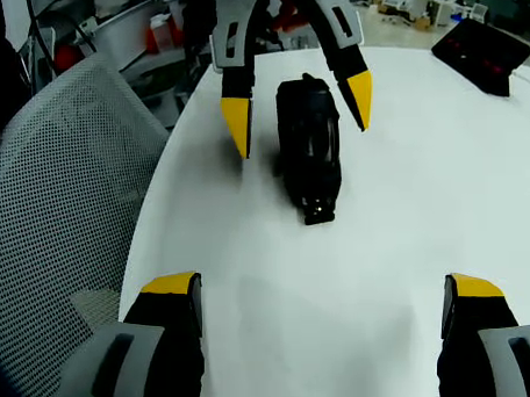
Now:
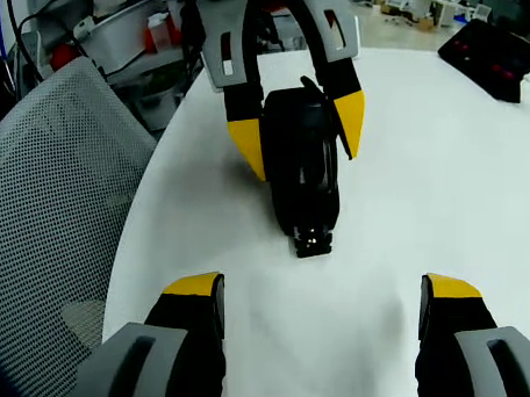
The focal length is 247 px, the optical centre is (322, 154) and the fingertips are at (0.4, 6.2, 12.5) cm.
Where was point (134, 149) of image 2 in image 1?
[146, 142]
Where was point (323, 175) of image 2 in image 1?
[328, 150]
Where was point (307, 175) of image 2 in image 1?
[315, 149]
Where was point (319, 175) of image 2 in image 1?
[324, 149]
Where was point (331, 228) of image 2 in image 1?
[334, 198]
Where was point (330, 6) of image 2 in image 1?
[337, 4]
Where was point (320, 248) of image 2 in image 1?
[325, 216]
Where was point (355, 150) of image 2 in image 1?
[366, 121]
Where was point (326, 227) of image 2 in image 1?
[329, 198]
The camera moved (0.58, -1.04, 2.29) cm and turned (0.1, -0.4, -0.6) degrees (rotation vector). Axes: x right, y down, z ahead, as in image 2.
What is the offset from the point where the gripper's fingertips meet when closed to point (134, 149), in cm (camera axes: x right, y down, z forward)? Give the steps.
Match in image 1: (146, 142)
Lens distortion: too large to triangulate
Estimated depth ≈ 23.9 cm
Right of the camera ≈ -23.1 cm
Down from the camera ≈ -0.7 cm
Offset = (right, down, depth) - fingertips = (-23.1, -0.7, 23.9) - (0.4, 6.2, 12.5) = (-23.5, -6.9, 11.4) cm
Would the fingertips close on that exact spot? no
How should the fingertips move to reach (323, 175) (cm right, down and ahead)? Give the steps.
Match in image 1: (328, 150)
Lens distortion: too large to triangulate
Estimated depth ≈ 14.4 cm
Right of the camera = (x - centre x) × depth / focal length = (323 - 322) × 14.4 / 247 = 0.1 cm
Down from the camera = (y - centre y) × depth / focal length = (175 - 154) × 14.4 / 247 = 1.2 cm
Offset = (right, down, depth) - fingertips = (0.1, 1.2, 14.4) - (0.4, 6.2, 12.5) = (-0.3, -5.0, 1.9) cm
Would the fingertips close on that exact spot? no
